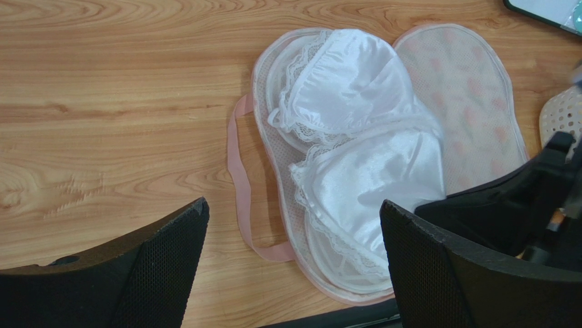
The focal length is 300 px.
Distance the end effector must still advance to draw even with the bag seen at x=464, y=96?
26.4cm
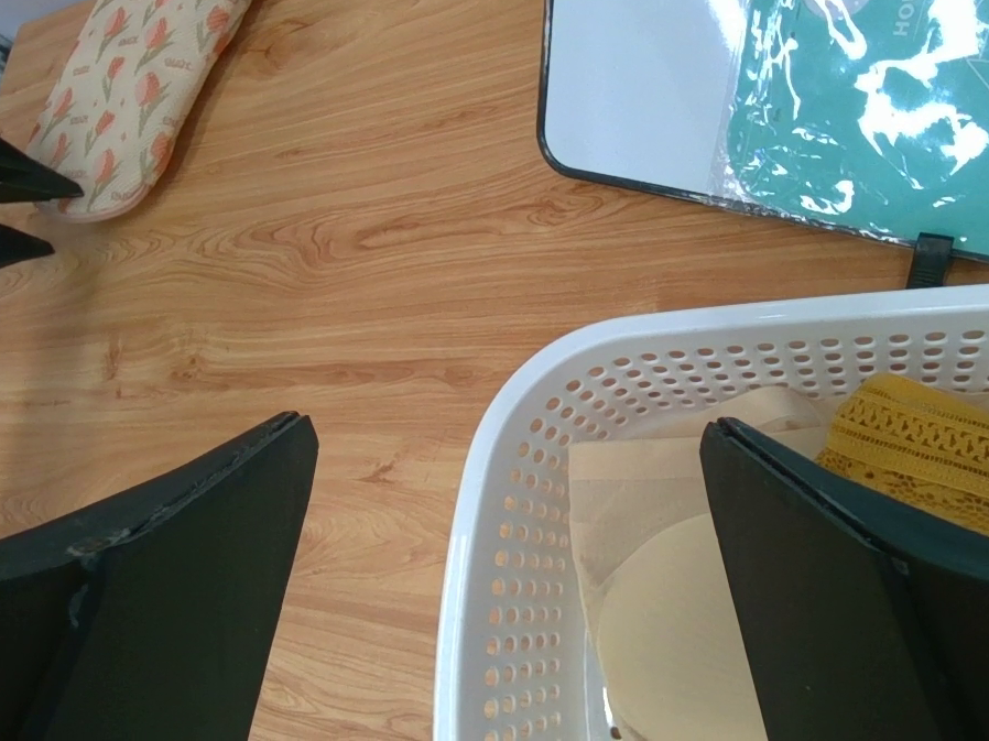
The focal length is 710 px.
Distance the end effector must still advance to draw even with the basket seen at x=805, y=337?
8.9cm
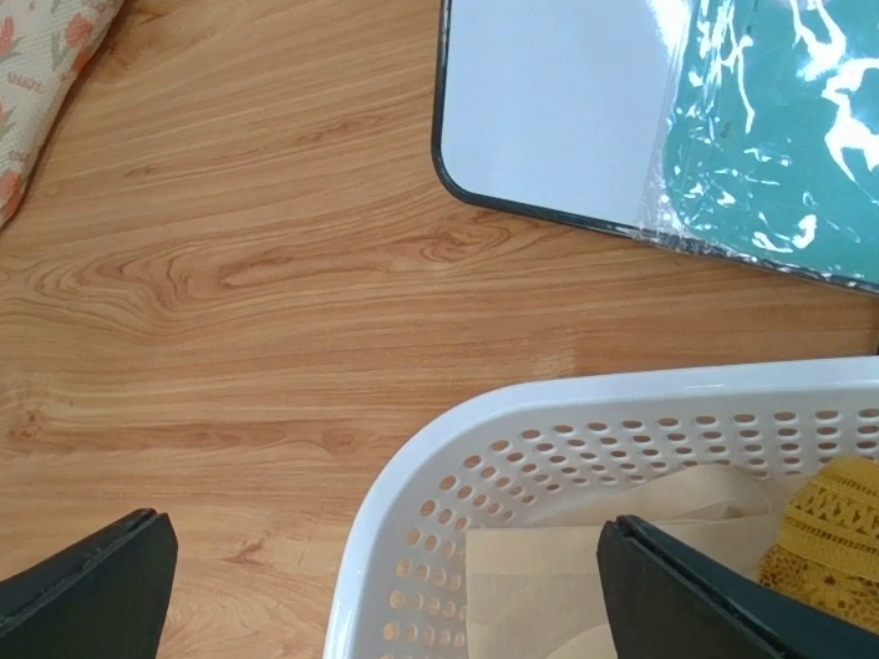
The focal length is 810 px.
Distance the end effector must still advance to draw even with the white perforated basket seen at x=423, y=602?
5.9cm
